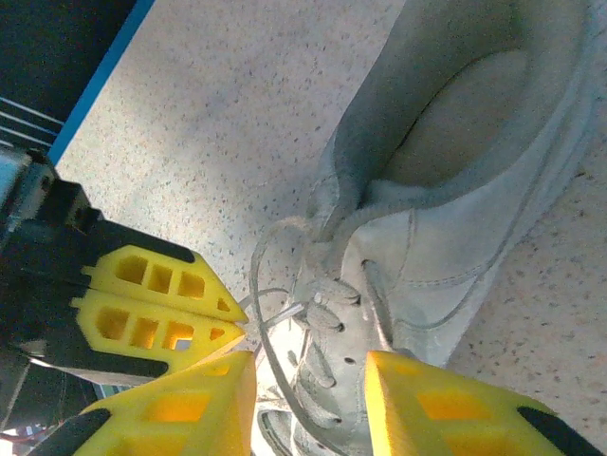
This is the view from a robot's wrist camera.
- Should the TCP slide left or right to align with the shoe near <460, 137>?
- Right
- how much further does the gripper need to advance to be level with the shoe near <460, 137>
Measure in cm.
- 12.7 centimetres
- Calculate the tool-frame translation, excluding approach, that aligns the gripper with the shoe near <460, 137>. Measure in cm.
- Right by 7.9 centimetres; up by 3.1 centimetres
